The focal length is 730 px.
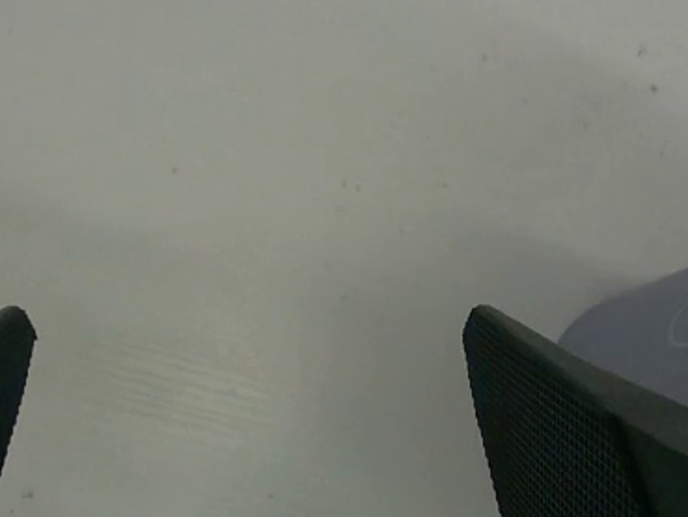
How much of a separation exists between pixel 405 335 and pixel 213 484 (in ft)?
0.384

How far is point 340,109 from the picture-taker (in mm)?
380

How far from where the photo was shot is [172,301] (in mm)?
319

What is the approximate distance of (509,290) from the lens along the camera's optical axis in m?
0.393

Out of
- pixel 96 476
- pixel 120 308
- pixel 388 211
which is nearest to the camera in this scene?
pixel 96 476

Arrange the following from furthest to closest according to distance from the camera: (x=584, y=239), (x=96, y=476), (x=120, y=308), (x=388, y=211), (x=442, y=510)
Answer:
(x=584, y=239) > (x=388, y=211) > (x=442, y=510) > (x=120, y=308) > (x=96, y=476)

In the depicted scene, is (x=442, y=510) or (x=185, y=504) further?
(x=442, y=510)

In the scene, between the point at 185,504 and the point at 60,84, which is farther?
the point at 60,84

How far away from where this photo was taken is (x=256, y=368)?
326 millimetres

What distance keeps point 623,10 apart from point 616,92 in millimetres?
67

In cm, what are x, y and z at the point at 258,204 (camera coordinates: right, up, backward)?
(-4.2, 2.6, -34.8)

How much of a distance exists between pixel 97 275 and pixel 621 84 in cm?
34.6

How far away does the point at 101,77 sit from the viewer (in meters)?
0.332

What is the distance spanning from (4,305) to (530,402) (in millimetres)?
242

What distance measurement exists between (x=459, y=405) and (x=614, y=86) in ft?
0.777

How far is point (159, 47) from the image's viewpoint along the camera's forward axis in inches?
13.70

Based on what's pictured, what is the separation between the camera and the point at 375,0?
41.0cm

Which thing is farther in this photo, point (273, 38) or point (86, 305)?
point (273, 38)

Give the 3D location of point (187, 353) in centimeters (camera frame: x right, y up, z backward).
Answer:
(-6.9, -4.2, -31.5)

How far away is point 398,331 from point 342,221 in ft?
0.199

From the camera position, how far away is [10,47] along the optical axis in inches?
12.53

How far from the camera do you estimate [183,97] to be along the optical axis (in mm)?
346

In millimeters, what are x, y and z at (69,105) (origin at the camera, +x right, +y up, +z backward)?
(-126, 70, -322)
